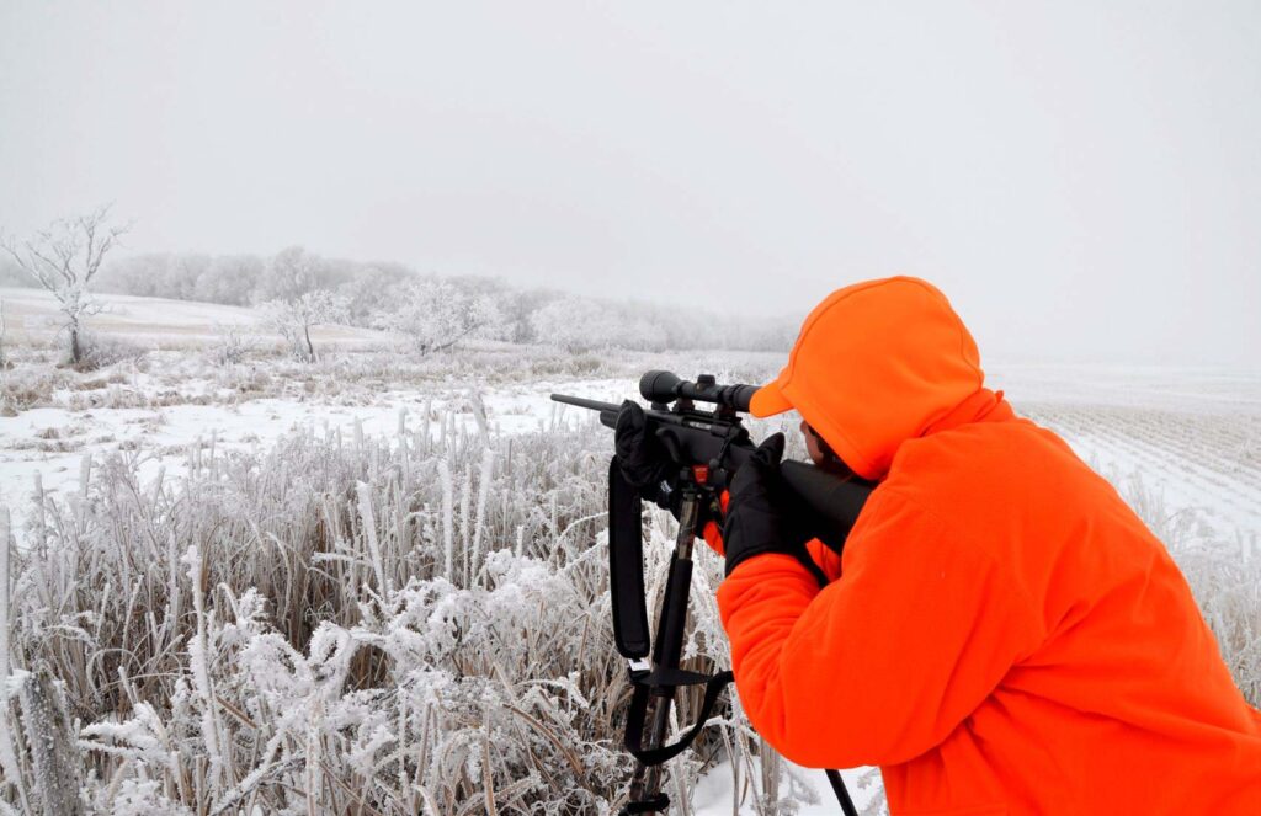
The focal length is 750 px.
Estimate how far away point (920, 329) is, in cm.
79.5
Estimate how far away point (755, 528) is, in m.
0.905
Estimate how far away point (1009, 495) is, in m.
0.708
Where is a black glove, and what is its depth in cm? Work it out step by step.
Pixel: (765, 512)
Opposite edges: (754, 451), (771, 552)
Span in pixels = √((771 - 754)² + (552 - 451)²) = 102 px
Actual span ≈ 12.6 cm
Depth = focal length × actual span / span in pixels = 750 × 12.6 / 102 = 92.6 cm
